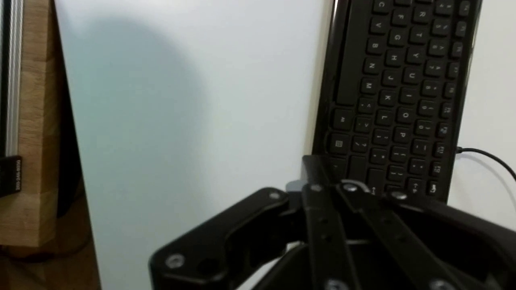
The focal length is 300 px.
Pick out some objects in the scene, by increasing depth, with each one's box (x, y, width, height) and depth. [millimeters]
- black keyboard: [313, 0, 168, 201]; 282 mm
- wooden board: [0, 0, 64, 247]; 309 mm

